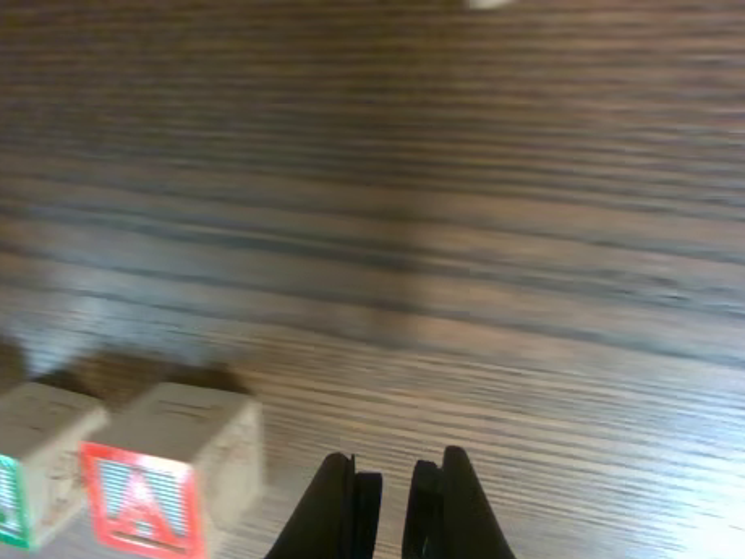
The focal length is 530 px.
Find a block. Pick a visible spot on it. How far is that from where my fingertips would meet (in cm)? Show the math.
Where the fingertips would meet: pixel (360, 483), depth ≈ 9.5 cm
Block: pixel (174, 460), depth ≈ 11.3 cm
Ahead = object depth - fingertip depth = 11.3 - 9.5 = 1.8 cm
Right of the fingertips ≈ -4.0 cm
Down from the fingertips ≈ 0.2 cm
Distance = √(ahead² + right² + down²) = √(1.8² + (-4.0)² + 0.2²) = 4.4 cm
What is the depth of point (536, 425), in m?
0.12
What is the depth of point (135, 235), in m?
0.14
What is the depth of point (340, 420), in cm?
13.4
